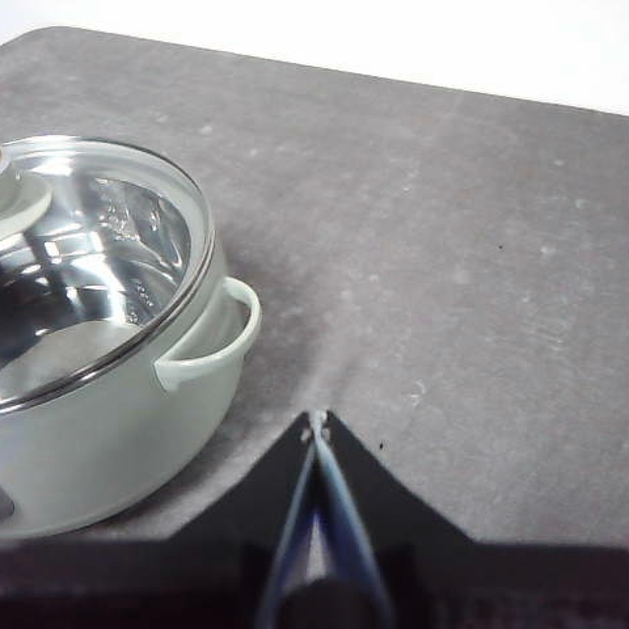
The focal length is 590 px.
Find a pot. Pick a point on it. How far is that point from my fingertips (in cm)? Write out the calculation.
Where the fingertips would meet: at (316, 426), depth ≈ 13.4 cm
Pot: at (85, 419), depth ≈ 29.2 cm
Ahead = object depth − fingertip depth = 29.2 − 13.4 = 15.8 cm
Right of the fingertips ≈ -11.4 cm
Down from the fingertips ≈ 2.7 cm
Straight-line distance = √(ahead² + right² + down²) = √(15.8² + (-11.4)² + 2.7²) = 19.7 cm
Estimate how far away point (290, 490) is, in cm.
9.2
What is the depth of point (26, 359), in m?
0.444
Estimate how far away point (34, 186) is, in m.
0.341
